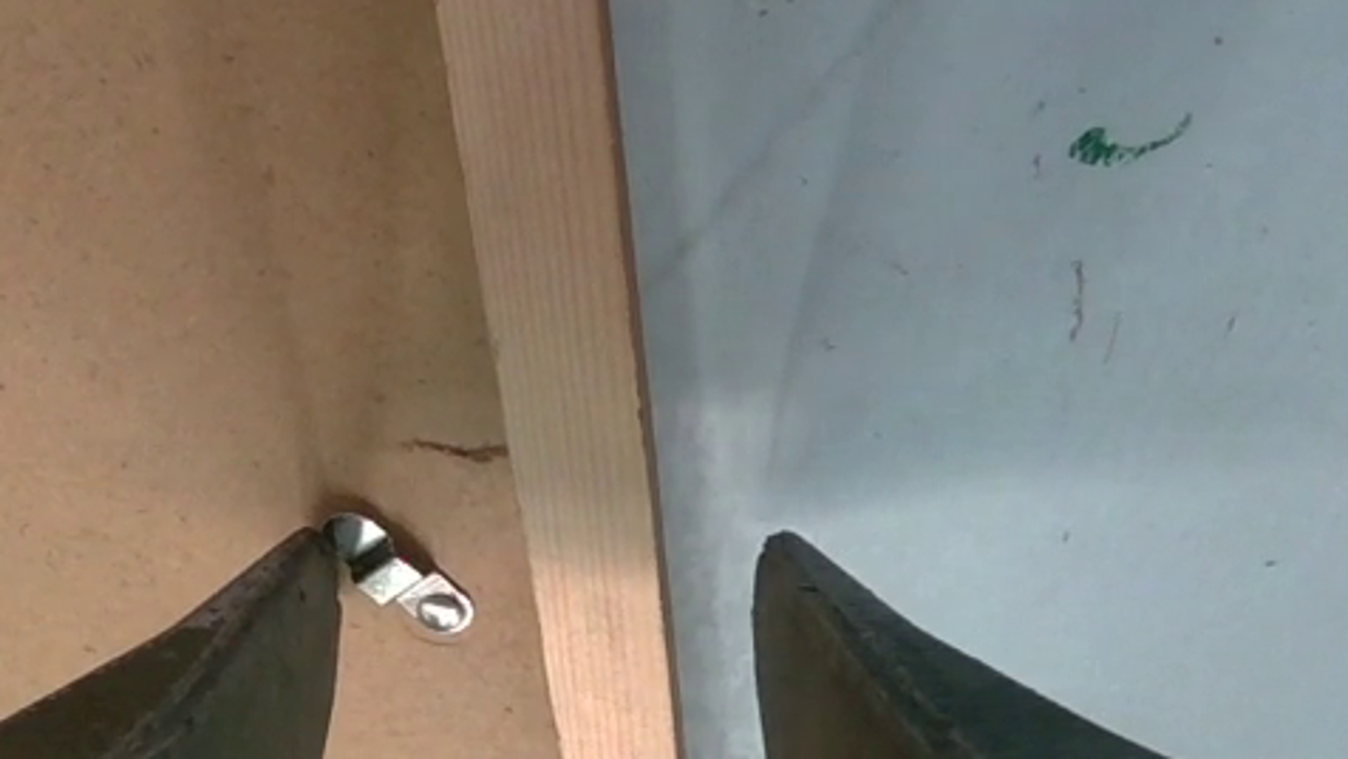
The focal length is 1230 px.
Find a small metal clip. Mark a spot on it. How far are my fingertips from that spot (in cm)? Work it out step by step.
Where the fingertips would meet: pixel (543, 558), depth ≈ 14.9 cm
Small metal clip: pixel (392, 581), depth ≈ 16.2 cm
Ahead = object depth - fingertip depth = 16.2 - 14.9 = 1.3 cm
Right of the fingertips ≈ -2.0 cm
Down from the fingertips ≈ 0.5 cm
Total distance = √(ahead² + right² + down²) = √(1.3² + (-2.0)² + 0.5²) = 2.4 cm
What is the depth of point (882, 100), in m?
0.130
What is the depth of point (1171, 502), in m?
0.153
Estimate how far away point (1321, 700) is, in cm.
16.8
